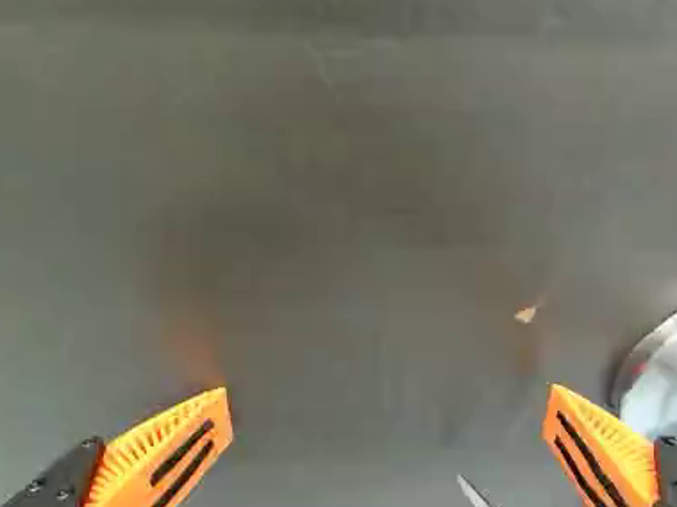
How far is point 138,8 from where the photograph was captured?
120 mm

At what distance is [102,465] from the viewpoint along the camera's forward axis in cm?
12.7

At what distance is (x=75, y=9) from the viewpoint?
0.12 m

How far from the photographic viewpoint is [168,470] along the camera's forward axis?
143mm

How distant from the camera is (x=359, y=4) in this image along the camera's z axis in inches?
4.80

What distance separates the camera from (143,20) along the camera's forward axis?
0.12 metres

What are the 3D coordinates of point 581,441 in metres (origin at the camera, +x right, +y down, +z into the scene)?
(0.086, 0.067, 0.139)

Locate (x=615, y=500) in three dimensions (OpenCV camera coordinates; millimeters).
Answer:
(85, 76, 116)

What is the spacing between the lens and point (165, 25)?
0.12 metres

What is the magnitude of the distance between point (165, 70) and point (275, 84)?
29 millimetres

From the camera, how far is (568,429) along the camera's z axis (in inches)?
5.89

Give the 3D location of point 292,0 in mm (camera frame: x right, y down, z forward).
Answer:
(-12, -65, 122)

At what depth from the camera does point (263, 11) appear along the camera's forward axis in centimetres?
12.2
